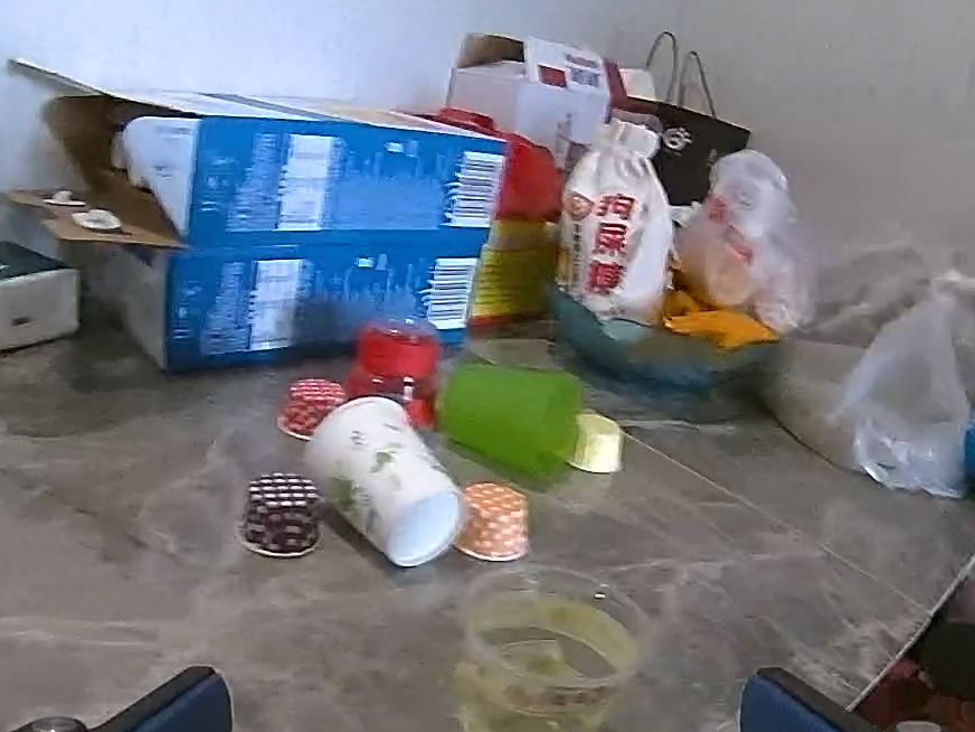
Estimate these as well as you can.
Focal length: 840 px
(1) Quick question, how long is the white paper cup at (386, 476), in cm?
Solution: approximately 10.1 cm
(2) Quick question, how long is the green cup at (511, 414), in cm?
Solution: approximately 10.1 cm
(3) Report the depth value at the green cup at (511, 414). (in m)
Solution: approximately 0.558 m
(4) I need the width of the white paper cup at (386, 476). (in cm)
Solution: approximately 6.1 cm
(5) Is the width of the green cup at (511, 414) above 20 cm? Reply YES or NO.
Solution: NO
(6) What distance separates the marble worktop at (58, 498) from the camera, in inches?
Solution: approximately 17.8 in
